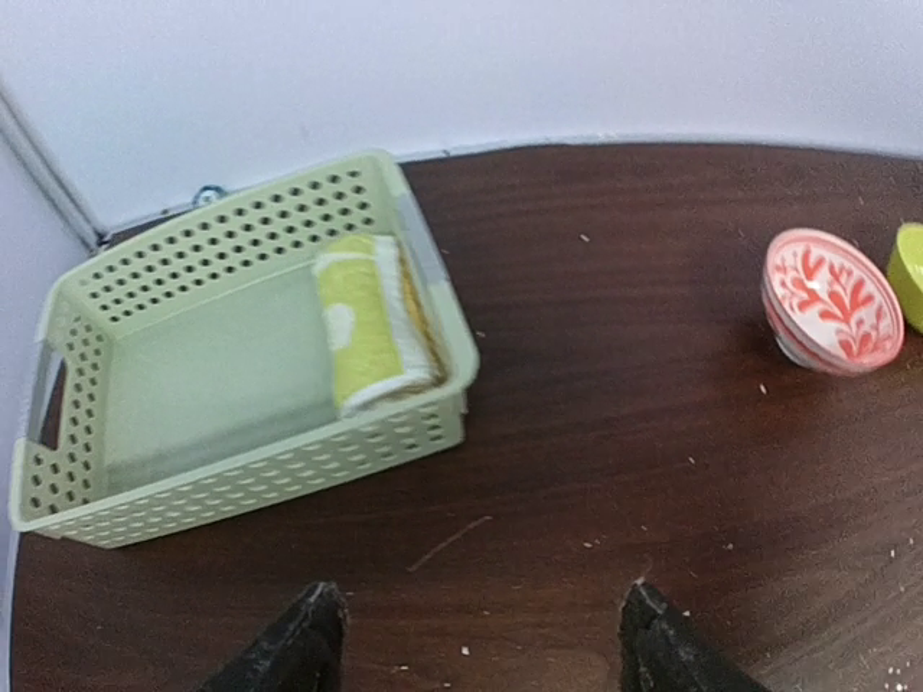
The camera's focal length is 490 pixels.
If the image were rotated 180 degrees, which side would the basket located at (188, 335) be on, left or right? Right
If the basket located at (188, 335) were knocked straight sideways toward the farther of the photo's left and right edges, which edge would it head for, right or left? Right
